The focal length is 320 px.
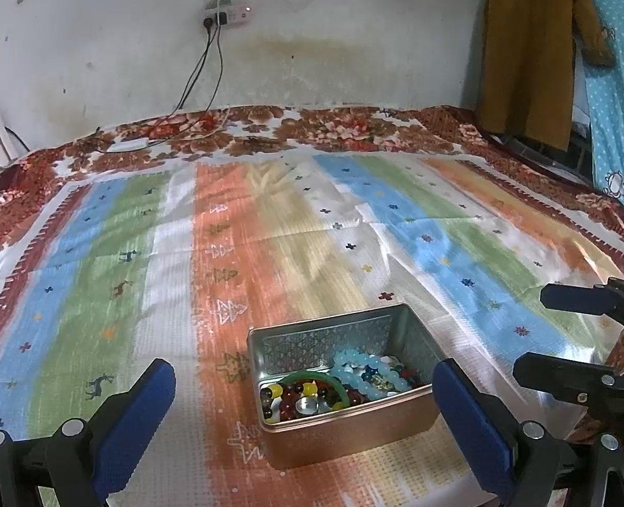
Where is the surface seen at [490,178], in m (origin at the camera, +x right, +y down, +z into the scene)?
(0.564, -0.245, 0.877)

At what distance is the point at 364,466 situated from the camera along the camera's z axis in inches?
7.91

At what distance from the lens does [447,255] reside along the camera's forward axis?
1.578ft

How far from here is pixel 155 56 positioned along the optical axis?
871 mm

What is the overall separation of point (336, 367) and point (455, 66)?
59.05 inches

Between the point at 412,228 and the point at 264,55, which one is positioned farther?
the point at 264,55

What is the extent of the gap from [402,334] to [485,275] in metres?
0.250

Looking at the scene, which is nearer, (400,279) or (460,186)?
(400,279)

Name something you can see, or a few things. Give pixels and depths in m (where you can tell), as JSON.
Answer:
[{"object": "rectangular metal tin", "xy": [352, 423], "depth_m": 0.184}, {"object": "striped mat", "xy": [245, 243], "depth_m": 0.474}, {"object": "green bangle", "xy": [312, 377]}, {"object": "floral bedspread", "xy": [349, 123], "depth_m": 1.081}, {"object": "pale blue bead bracelet", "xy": [360, 371]}]

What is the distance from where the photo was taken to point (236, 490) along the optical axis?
6.99 inches

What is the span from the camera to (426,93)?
1.250 meters

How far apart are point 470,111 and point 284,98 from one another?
0.821 m

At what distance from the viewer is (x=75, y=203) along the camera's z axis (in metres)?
0.595

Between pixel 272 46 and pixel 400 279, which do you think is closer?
pixel 400 279

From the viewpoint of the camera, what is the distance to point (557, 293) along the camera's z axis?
0.177 metres

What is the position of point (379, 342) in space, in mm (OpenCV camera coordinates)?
(63, 82, 284)

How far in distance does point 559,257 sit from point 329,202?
48.1 cm

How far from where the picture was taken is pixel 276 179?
0.699 meters
